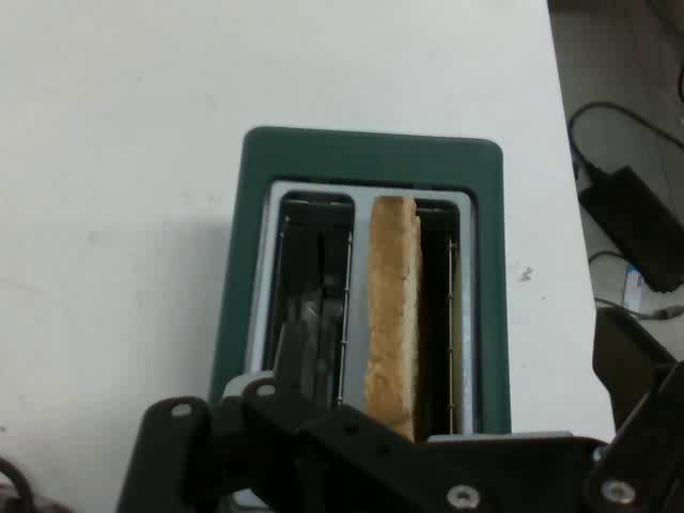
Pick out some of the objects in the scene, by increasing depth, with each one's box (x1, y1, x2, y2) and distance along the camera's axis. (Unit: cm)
bread slice: [366, 197, 422, 440]; 26.1 cm
black power adapter: [579, 167, 684, 292]; 106.5 cm

